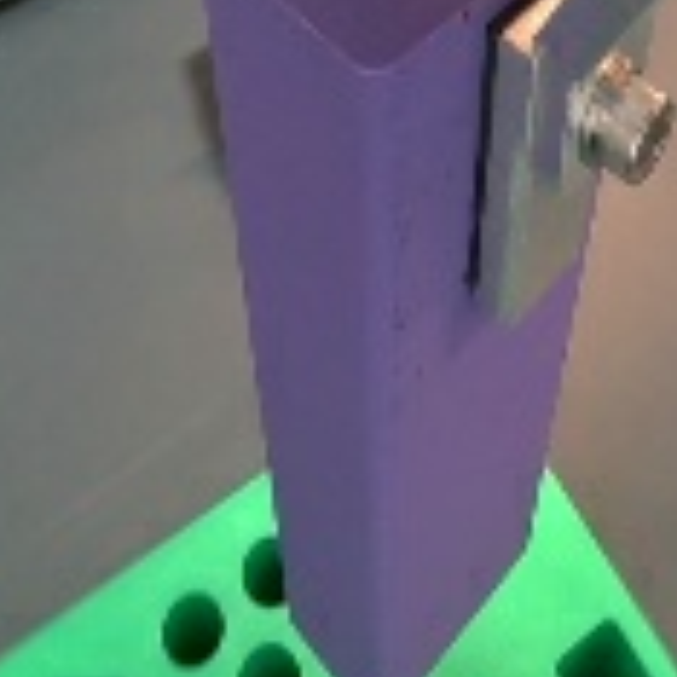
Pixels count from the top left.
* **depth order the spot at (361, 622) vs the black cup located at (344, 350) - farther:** not in view
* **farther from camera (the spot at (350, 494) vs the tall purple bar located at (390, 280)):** spot at (350, 494)
